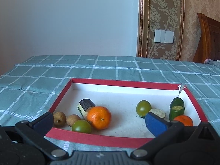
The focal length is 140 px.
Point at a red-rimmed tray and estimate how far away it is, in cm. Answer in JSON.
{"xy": [122, 83], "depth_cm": 36.5}
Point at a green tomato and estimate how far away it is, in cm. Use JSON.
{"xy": [82, 126], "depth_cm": 21.7}
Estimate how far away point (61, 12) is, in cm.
77.2
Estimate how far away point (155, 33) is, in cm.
85.9
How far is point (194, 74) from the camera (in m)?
0.515
